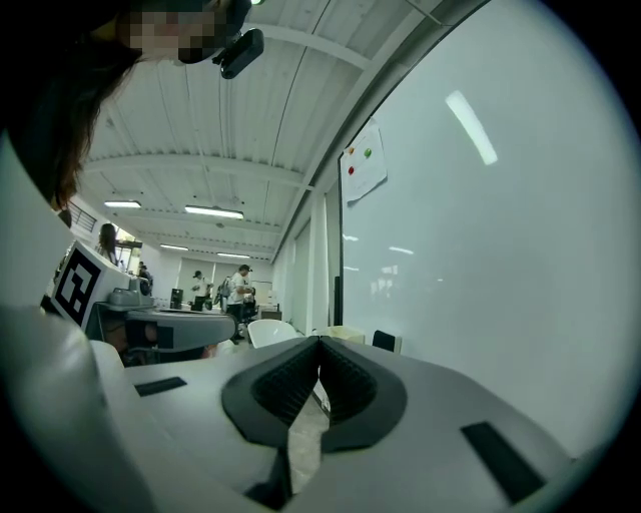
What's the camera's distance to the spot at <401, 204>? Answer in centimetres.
31.1 centimetres
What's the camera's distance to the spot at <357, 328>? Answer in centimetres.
40.1 centimetres
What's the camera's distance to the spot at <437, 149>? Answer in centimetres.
21.9 centimetres
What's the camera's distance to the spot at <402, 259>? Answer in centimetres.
29.8 centimetres
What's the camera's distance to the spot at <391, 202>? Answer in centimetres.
34.1 centimetres
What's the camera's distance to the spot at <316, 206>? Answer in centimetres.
211.2 centimetres
